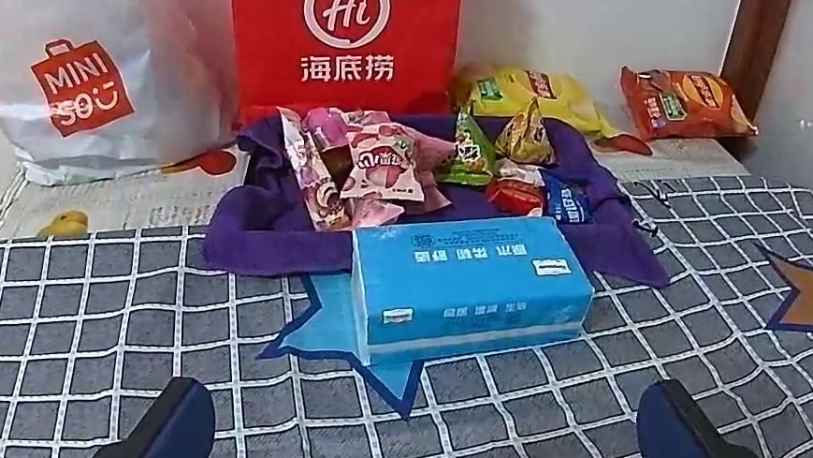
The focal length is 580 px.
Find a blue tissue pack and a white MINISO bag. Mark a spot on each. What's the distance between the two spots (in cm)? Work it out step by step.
Blue tissue pack: at (471, 295), depth ≈ 36.5 cm
White MINISO bag: at (66, 46), depth ≈ 43.9 cm
Gap in the image plane ≈ 41.8 cm
Depth gap = 43.9 - 36.5 = 7.4 cm
Straight-line distance = √(gap in the image plane² + depth gap²) = √(41.8² + 7.4²) = 42.4 cm
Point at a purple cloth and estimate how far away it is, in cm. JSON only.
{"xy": [249, 242], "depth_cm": 42.6}
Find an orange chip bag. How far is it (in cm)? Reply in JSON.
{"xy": [686, 102], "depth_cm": 70.1}
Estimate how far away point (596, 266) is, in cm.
47.3
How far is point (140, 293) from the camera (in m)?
0.41
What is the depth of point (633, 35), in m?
0.72
